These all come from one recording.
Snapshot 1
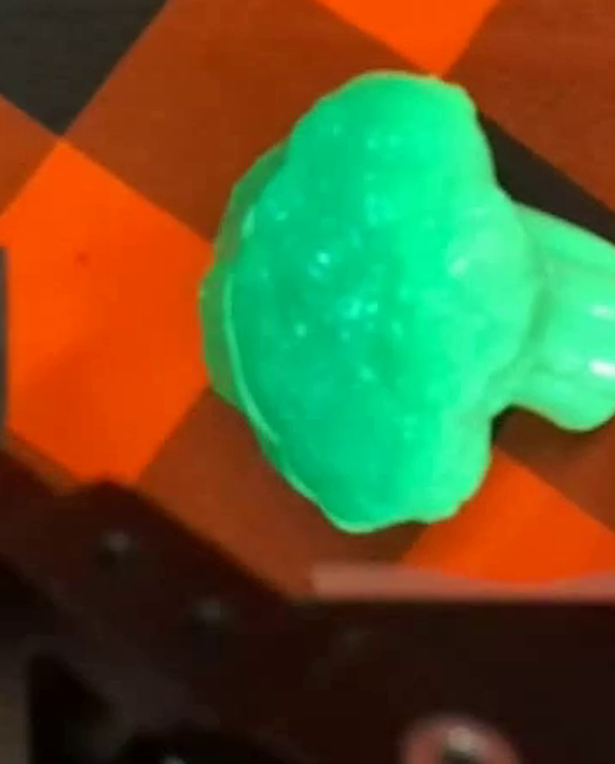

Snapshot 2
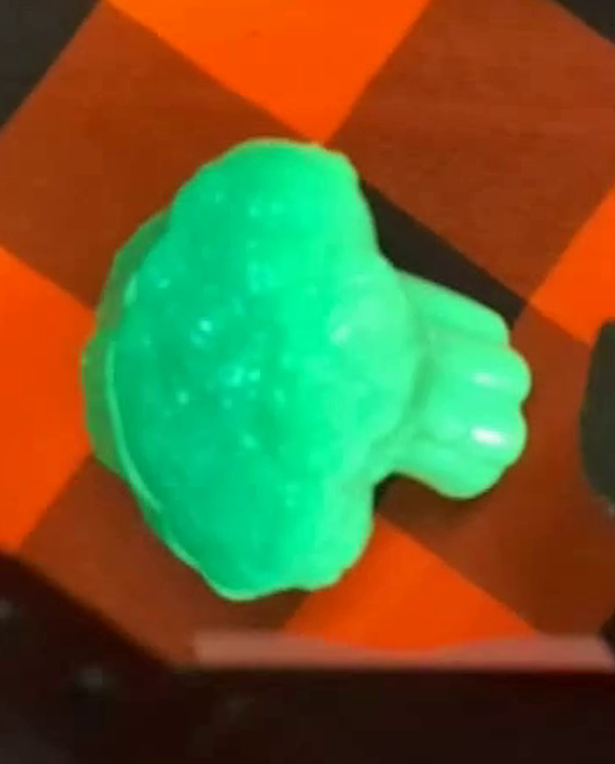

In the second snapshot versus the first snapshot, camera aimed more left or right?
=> right
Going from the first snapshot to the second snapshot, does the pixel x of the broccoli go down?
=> yes
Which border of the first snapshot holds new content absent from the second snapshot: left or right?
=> left
